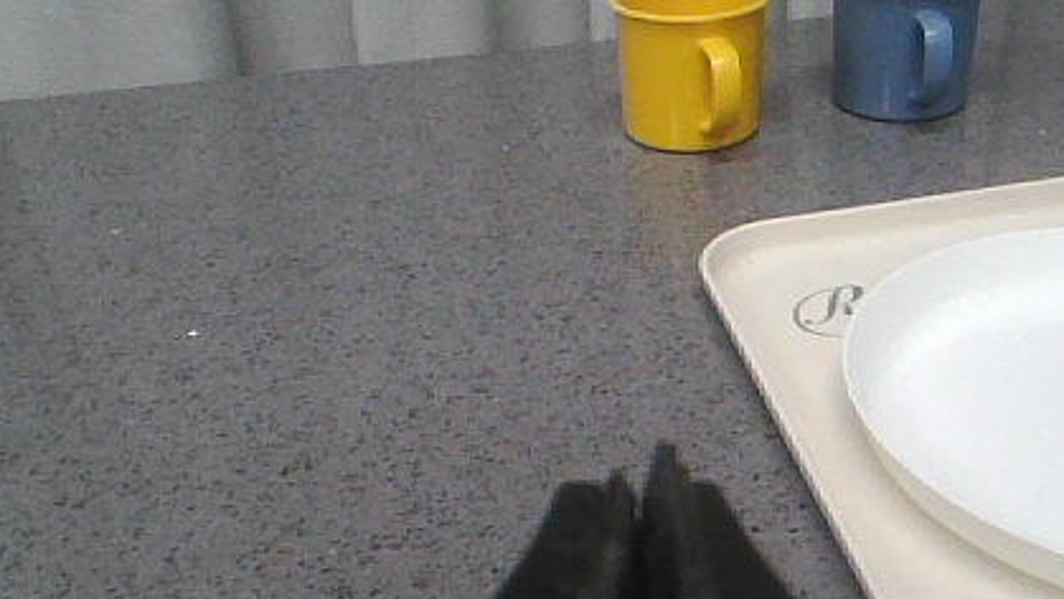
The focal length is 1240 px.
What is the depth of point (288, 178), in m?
0.582
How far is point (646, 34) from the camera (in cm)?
56.7
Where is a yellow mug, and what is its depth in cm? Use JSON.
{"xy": [691, 59], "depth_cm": 56.2}
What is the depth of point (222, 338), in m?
0.456
